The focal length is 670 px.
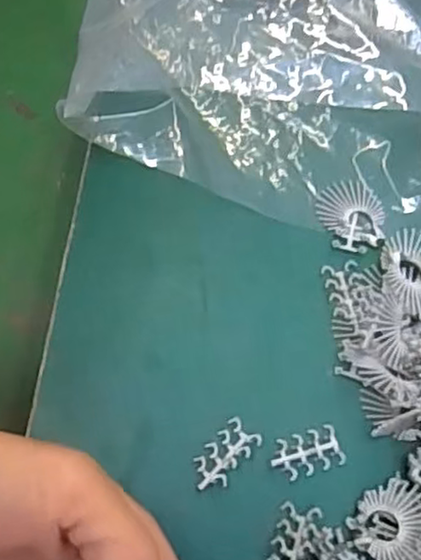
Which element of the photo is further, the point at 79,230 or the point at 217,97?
the point at 217,97

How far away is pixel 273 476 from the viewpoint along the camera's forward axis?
0.360m

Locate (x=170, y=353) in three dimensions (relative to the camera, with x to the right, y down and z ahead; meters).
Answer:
(-0.024, 0.040, 0.379)

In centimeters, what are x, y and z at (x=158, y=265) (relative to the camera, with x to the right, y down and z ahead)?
(-3.2, -1.0, 39.3)

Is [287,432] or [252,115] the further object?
[252,115]

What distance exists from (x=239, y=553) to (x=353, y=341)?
0.124 meters

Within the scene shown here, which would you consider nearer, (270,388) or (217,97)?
(270,388)

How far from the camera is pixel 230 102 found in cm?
44.3

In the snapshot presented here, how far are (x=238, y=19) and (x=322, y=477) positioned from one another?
0.302 metres

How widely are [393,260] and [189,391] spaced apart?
0.134 meters

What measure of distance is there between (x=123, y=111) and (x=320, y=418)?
0.678ft

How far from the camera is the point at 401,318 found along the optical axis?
381 millimetres

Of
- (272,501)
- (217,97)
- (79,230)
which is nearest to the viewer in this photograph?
(272,501)

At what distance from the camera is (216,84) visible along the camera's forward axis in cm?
44.6

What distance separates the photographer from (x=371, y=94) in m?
0.324

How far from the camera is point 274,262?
1.327ft

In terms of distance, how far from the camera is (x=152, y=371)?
375 millimetres

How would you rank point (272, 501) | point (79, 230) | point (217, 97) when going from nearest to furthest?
point (272, 501) → point (79, 230) → point (217, 97)

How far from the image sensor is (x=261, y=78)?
447 millimetres

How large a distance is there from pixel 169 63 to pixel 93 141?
94 mm

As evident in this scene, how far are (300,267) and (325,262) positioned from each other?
0.051 ft

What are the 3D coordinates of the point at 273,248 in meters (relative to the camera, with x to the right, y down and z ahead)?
(0.036, -0.020, 0.407)

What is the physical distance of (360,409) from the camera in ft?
1.245
